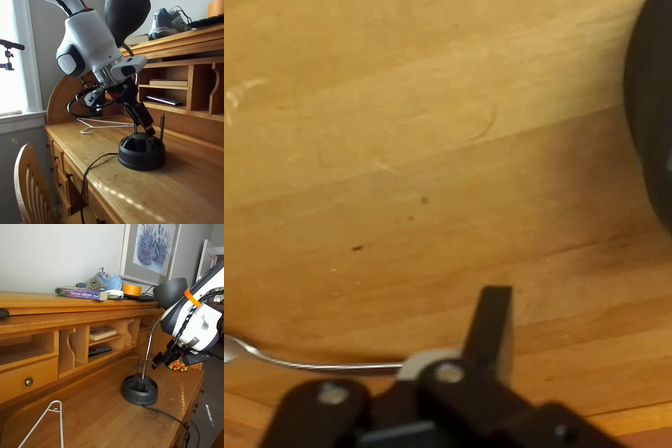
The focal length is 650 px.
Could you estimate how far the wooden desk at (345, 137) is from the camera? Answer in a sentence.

Along the camera's viewing axis, the wooden desk at (345, 137) is 30.3 cm out.

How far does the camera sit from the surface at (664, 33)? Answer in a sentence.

Measured from the camera, the surface at (664, 33) is 21.7 cm away.

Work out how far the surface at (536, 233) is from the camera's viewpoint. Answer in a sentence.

Relative to the camera, the surface at (536, 233) sits at a depth of 33.8 cm.

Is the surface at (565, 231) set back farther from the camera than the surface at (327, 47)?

Yep.

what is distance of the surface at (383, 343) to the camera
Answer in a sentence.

The surface at (383, 343) sits 42.8 cm from the camera.

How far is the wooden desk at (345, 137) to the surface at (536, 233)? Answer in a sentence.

The direct distance between the wooden desk at (345, 137) and the surface at (536, 233) works out to 10.6 cm.

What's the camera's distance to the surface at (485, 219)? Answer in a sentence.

The scene depth at the surface at (485, 219) is 33.4 cm.

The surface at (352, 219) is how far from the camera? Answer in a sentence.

Measured from the camera, the surface at (352, 219) is 34.3 cm away.

